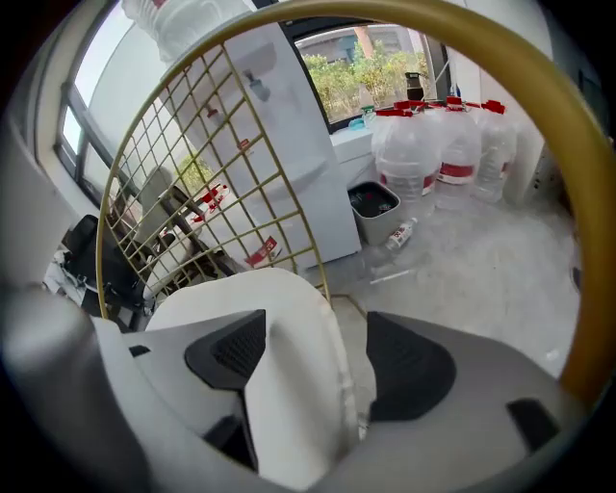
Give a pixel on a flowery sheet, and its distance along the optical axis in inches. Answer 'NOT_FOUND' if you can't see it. NOT_FOUND
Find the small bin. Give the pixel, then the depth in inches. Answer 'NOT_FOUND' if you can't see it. 374,207, 25in
